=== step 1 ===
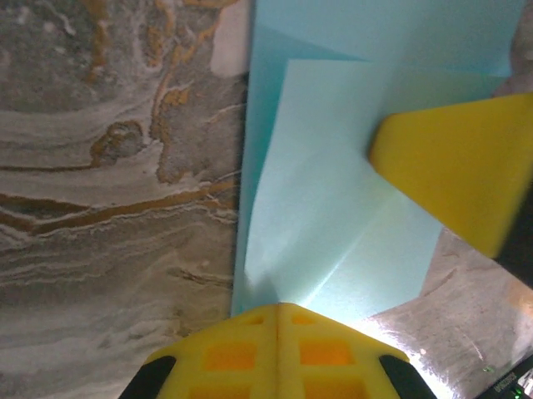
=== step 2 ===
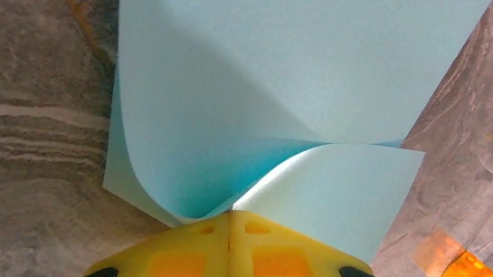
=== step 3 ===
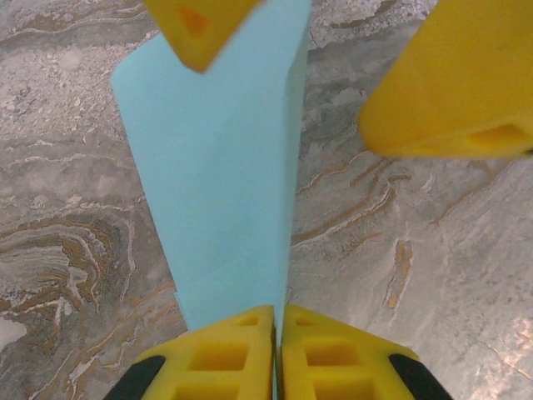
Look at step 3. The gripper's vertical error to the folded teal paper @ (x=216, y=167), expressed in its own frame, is 2.7 cm up.
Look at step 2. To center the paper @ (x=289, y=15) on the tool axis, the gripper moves 1.2 cm right and 5.6 cm up.
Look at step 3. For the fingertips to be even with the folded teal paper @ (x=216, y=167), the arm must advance 5.5 cm.
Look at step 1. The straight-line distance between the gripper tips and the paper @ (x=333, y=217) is 3.5 cm.
